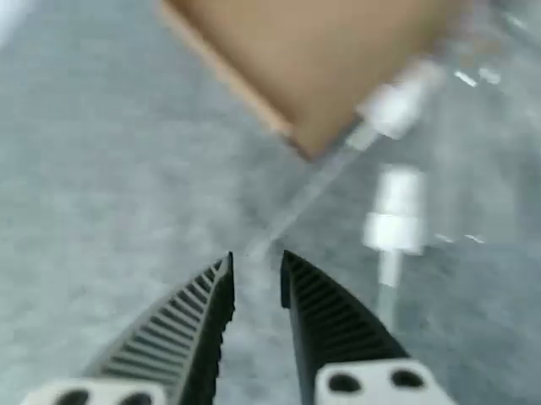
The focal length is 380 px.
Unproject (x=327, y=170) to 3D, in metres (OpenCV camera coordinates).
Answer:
(0.033, -0.020, 0.217)

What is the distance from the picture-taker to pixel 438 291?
0.610 ft

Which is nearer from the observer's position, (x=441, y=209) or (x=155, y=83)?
(x=441, y=209)

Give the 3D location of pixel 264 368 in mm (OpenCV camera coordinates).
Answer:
(-3, 88, 209)

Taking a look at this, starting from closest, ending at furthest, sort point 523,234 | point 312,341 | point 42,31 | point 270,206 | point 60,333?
point 312,341 → point 523,234 → point 270,206 → point 60,333 → point 42,31

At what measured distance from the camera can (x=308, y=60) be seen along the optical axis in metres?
0.233

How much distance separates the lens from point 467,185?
190 mm

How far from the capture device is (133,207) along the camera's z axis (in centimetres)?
26.1

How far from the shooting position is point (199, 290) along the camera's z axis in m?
0.108

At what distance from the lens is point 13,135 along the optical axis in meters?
0.334

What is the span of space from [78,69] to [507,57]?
31.0 centimetres

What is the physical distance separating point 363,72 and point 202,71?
11.3cm

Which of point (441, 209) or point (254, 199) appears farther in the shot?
point (254, 199)

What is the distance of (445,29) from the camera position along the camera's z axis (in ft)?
0.672

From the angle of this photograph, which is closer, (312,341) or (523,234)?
(312,341)

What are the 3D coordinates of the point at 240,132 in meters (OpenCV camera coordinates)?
(-0.019, -0.047, 0.241)

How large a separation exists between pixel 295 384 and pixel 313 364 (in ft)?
0.442

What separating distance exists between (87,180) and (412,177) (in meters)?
0.227

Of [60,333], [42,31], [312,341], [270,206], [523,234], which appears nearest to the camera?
[312,341]

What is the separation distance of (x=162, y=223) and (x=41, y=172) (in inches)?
5.24

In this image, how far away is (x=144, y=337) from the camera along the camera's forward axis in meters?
0.088

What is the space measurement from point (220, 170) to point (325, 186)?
0.069 meters

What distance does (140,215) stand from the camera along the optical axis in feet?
0.844
